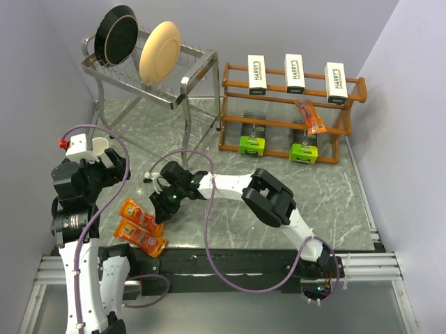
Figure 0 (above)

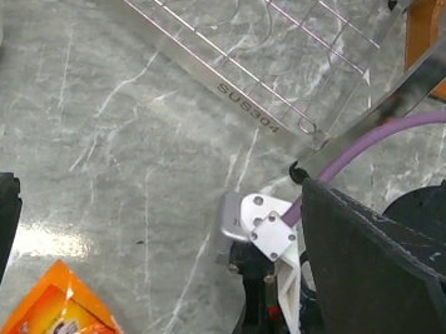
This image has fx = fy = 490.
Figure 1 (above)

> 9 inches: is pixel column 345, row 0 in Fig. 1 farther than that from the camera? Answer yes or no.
yes
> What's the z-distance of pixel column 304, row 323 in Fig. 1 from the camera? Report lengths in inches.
Pixel column 304, row 323 in Fig. 1 is at a depth of 11.6 inches.
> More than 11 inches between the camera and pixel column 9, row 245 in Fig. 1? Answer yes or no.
no
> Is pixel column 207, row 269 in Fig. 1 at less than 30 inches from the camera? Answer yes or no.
yes
